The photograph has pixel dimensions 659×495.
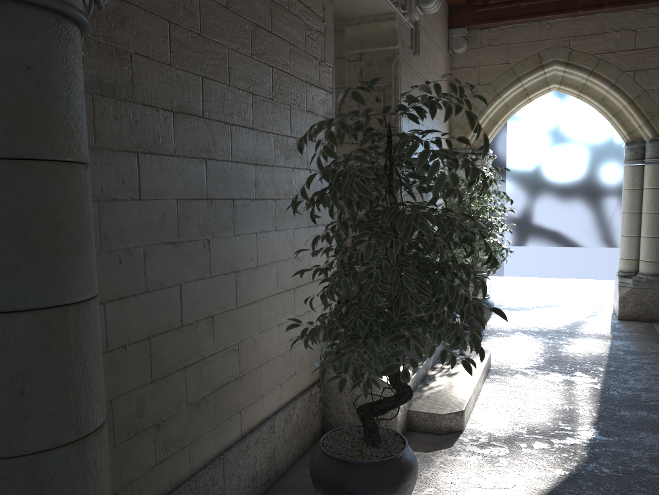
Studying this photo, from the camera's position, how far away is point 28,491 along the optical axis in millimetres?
914

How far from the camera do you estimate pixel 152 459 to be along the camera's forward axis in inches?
68.8

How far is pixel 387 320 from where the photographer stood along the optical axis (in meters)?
1.96

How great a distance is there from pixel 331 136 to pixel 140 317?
794mm

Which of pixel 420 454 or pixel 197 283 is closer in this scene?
pixel 197 283

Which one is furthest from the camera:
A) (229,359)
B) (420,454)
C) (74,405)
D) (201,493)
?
(420,454)

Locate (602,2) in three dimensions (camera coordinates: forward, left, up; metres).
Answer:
(5.29, -2.53, 2.52)

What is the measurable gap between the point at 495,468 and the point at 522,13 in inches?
184

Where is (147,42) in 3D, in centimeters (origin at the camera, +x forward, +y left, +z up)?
(166, 53, 67)

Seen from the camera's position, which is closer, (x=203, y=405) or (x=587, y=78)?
(x=203, y=405)

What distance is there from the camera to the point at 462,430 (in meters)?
3.01

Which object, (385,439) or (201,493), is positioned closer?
(201,493)

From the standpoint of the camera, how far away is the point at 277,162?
2.44 metres

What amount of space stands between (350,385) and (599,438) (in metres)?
1.29

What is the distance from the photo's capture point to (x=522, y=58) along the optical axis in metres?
5.72

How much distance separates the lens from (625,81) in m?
5.41

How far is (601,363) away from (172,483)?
135 inches

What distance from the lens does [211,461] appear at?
6.68 ft

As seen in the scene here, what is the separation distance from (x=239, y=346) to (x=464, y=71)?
4.78m

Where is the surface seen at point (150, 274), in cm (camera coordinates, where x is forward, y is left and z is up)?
(171, 54, 0)

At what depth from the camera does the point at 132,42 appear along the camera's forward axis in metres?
1.60

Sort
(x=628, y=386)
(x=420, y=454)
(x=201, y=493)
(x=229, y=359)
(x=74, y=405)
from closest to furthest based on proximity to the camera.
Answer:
(x=74, y=405), (x=201, y=493), (x=229, y=359), (x=420, y=454), (x=628, y=386)

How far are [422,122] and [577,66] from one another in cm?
189
